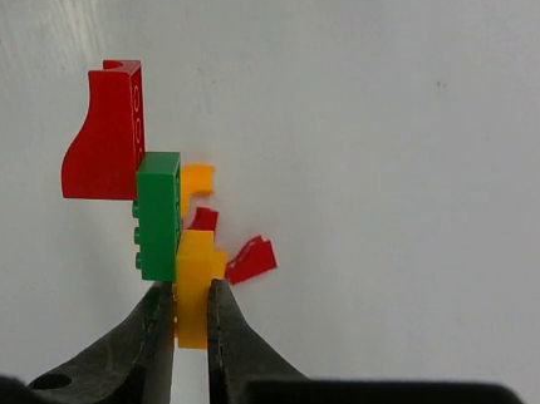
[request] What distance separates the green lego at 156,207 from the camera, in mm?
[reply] Somewhere near 126mm.
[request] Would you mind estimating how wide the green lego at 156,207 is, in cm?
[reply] Probably around 1.2cm.
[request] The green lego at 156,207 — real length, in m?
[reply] Looks like 0.035m.
